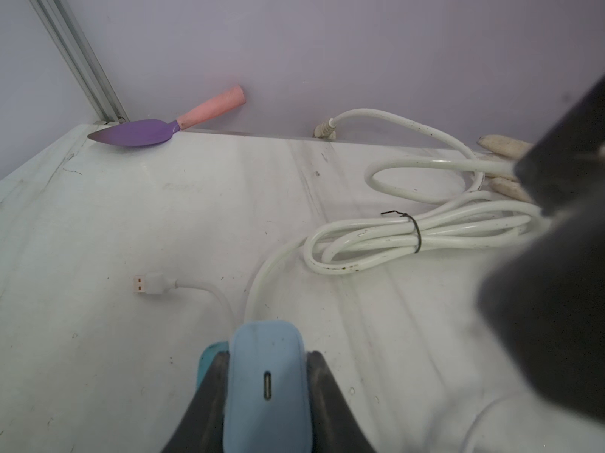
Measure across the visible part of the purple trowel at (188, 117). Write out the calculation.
True size ≈ 20.0 cm
Endpoints: (107, 143), (245, 99)
Size in pixels = √((245 - 107)² + (143 - 99)²) = 145 px
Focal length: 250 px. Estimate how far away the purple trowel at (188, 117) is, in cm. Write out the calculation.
Distance = focal length × true size / size in pixels = 250 × 20.0 / 145 = 34.5 cm
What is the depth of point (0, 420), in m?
0.160
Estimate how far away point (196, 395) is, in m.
0.071
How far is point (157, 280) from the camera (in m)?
0.214
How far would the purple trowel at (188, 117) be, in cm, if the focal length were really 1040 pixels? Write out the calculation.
Distance = focal length × true size / size in pixels = 1040 × 20.0 / 145 = 143.4 cm
